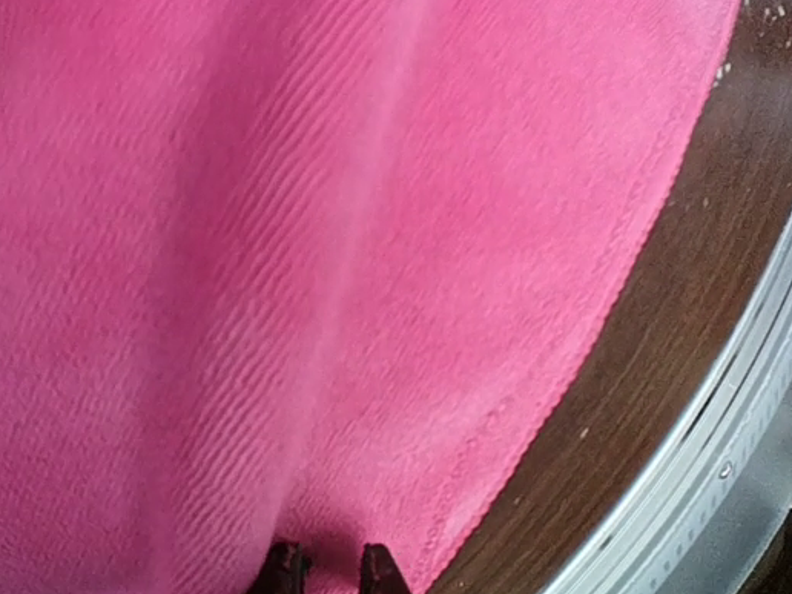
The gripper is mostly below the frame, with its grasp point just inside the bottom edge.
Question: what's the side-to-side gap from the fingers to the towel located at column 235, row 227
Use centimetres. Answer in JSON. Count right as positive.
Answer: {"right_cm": -1.3}

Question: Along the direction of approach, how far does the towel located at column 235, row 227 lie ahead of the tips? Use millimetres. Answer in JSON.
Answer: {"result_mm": 5}

